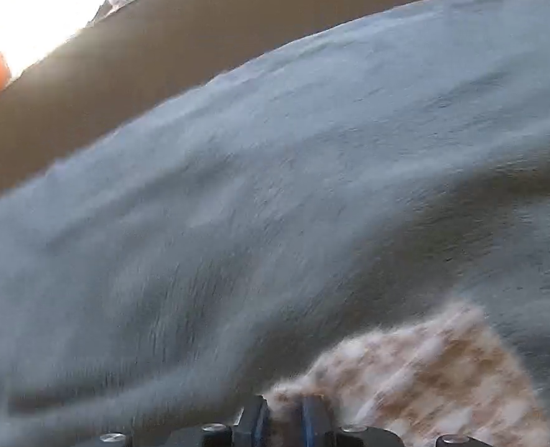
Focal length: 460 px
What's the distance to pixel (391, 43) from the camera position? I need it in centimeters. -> 39.8 cm
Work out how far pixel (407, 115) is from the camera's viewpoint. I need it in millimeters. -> 282 mm
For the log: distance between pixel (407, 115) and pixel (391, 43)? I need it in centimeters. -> 15.4 cm
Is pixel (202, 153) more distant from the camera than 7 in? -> Yes
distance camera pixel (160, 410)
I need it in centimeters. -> 18.3 cm
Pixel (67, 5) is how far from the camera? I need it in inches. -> 65.3 in
